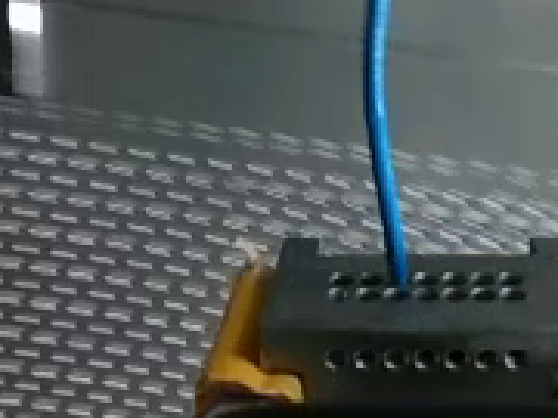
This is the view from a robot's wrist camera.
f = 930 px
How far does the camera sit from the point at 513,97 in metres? roughly 0.442m
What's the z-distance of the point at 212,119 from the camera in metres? roughly 0.476m
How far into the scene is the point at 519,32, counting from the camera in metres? roughly 0.432m
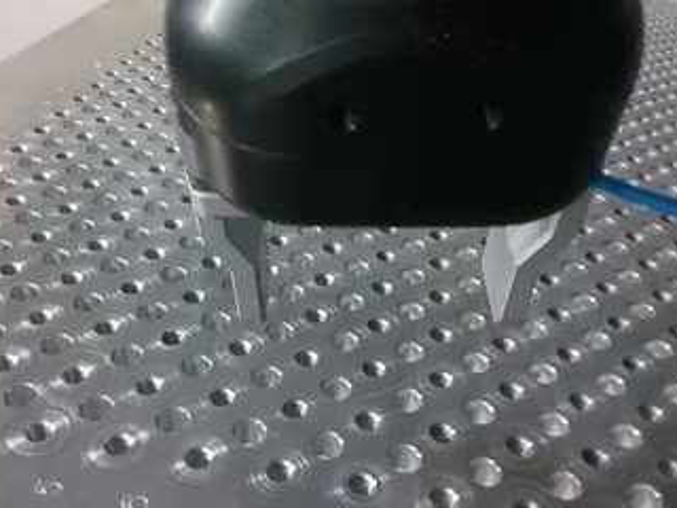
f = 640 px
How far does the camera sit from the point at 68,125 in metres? roughly 0.303m
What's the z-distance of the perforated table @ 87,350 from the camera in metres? roughly 0.182m
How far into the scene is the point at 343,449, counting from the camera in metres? roughly 0.162m
